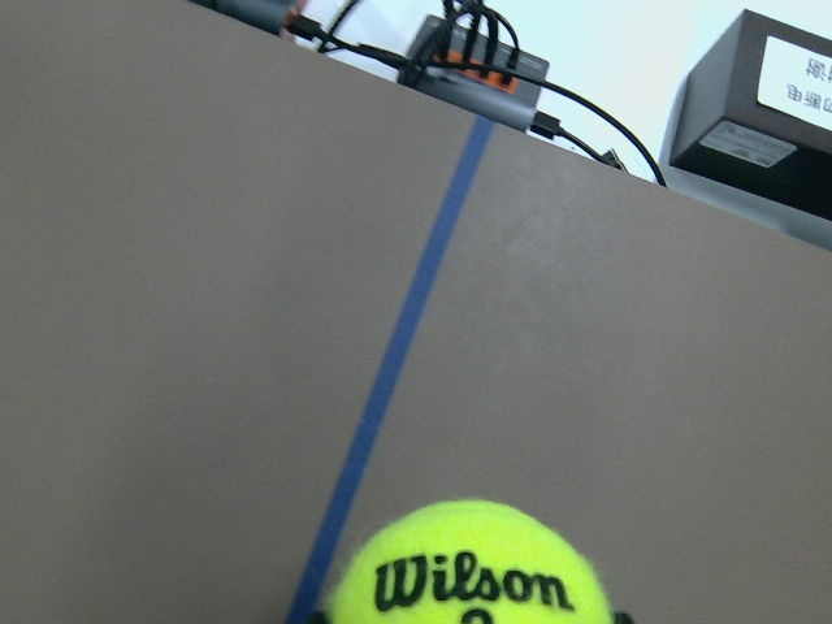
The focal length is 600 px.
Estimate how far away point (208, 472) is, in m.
0.270
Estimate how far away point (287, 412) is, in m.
0.278
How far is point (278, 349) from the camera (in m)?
0.283
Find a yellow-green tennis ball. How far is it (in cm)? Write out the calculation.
Location: (460, 562)
Edge pixels: (351, 562), (586, 562)
Apparent span = 586 - 351 = 235 px
Actual span ≈ 5.0 cm
Depth = focal length × actual span / apparent span = 600 × 5.0 / 235 = 12.8 cm
